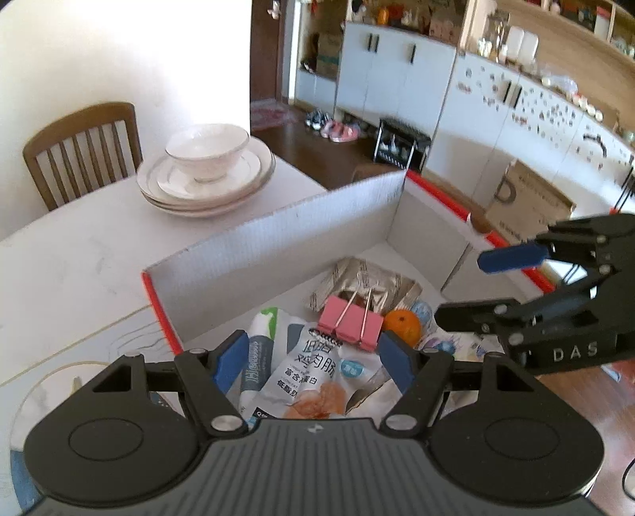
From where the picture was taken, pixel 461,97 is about 142 centimetres away.
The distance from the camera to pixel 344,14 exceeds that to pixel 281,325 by 160 centimetres.
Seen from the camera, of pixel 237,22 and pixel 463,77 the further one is pixel 463,77.
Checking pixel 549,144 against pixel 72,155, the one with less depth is pixel 72,155.
